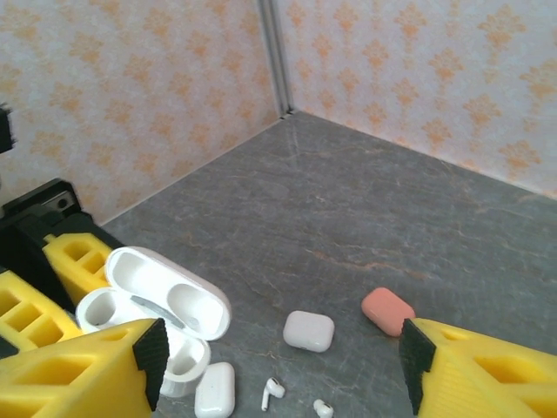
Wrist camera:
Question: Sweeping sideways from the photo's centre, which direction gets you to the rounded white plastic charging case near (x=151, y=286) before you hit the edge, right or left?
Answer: Left

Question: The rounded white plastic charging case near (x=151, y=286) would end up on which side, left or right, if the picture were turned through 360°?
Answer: Left

